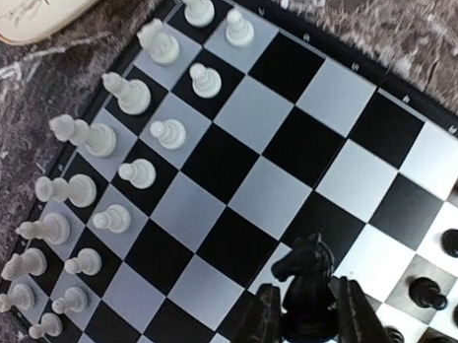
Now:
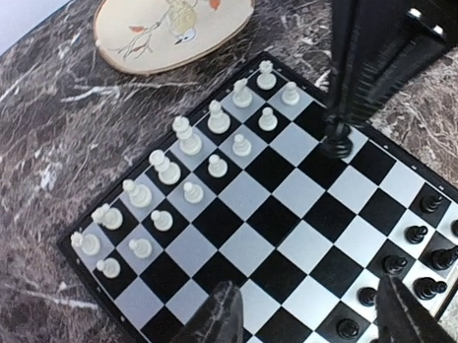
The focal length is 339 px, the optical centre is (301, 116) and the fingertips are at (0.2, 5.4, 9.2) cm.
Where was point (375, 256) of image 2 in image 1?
[400, 281]
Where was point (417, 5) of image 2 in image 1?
out of view
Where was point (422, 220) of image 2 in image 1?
out of view
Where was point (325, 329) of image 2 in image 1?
out of view
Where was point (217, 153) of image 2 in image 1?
[138, 148]
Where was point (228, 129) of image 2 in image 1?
[149, 105]
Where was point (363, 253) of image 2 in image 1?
[381, 281]
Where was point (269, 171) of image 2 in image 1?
[219, 168]
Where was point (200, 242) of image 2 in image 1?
[143, 287]
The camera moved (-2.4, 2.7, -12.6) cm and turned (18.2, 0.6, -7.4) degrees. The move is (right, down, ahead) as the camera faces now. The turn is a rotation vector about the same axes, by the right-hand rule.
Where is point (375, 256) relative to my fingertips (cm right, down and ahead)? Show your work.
Match in image 1: (400, 281)
Lens distortion: noticeable, but triangulation still works here
With the camera's turn undone = (400, 281) rotated by (-18.2, -0.6, 7.4) degrees = (385, 460)
Shift in y = 460 - 256 = 204 px
Pixels from centre = 460 - 116 = 344 px
Depth = (focal length * move down - pixels from centre * move ahead) / shift = (339 * 2.7 - 344 * (-12.6)) / 204 = (915.3 - (-4334.4)) / 204 = 5249.7 / 204 = 25.7 cm
Right of the camera ~ 6.1 cm
Down from the camera ~ 11.5 cm
From the fingertips = (right, down, depth) - fingertips = (6.1, 11.5, 25.7) - (0.2, 5.4, 9.2) = (5.9, 6.1, 16.5) cm
If I closed now, would that point be between the fingertips? no
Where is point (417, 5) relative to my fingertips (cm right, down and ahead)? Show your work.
Match in image 1: out of view, so can't triangulate
Estimated depth ~ 13.0 cm
Right of the camera ~ 4.8 cm
Down from the camera ~ -4.6 cm
From the fingertips = (right, down, depth) - fingertips = (4.8, -4.6, 13.0) - (0.2, 5.4, 9.2) = (4.6, -10.0, 3.8) cm
If I closed now, would that point be between the fingertips? no
